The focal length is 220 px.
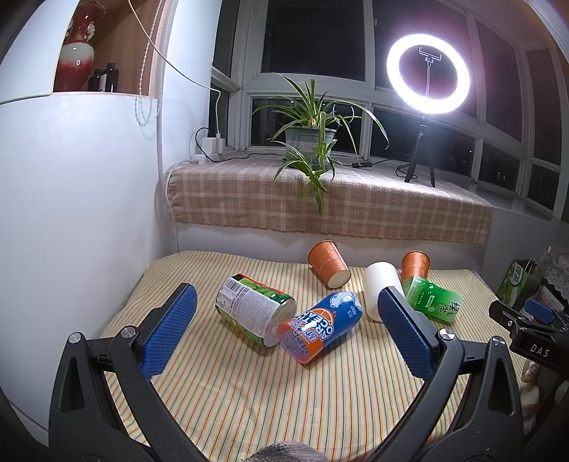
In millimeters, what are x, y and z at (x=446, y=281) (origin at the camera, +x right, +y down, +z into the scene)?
(406, 144, 428)

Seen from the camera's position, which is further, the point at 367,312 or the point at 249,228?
the point at 249,228

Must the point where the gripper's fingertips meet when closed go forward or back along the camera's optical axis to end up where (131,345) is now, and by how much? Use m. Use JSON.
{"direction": "back", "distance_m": 0.076}

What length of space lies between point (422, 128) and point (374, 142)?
66.4 centimetres

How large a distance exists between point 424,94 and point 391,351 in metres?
0.635

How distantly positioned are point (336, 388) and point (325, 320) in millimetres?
99

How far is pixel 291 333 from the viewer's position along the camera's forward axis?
24.9 centimetres

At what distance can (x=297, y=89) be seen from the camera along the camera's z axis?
486mm

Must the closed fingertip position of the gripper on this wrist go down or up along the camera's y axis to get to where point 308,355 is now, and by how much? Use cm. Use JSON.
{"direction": "down", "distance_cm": 12.4}

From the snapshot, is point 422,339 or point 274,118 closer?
point 422,339

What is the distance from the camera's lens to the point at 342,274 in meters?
0.400

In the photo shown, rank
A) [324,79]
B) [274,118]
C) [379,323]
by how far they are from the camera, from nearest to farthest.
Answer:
[379,323], [324,79], [274,118]

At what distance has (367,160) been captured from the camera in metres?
1.121

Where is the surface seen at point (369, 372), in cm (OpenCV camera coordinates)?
(11.8, 20.7, 24.0)

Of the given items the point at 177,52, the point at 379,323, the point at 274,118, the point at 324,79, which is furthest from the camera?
the point at 274,118

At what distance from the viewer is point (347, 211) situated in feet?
1.590

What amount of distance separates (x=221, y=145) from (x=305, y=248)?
1.424 ft

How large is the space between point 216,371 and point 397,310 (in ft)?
0.856

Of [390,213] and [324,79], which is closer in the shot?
[390,213]

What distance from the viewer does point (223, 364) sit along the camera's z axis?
247 mm

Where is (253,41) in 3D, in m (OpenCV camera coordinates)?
(-0.181, -1.027, 0.896)

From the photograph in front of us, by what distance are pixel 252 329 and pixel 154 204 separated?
408 mm

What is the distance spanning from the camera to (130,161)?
369 millimetres

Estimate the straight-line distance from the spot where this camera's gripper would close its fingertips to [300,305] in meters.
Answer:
0.268

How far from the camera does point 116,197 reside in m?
0.344

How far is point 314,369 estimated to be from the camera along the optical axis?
251 mm

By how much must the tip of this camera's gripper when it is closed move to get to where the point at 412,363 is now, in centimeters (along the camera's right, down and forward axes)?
(5.1, 2.1, -6.7)
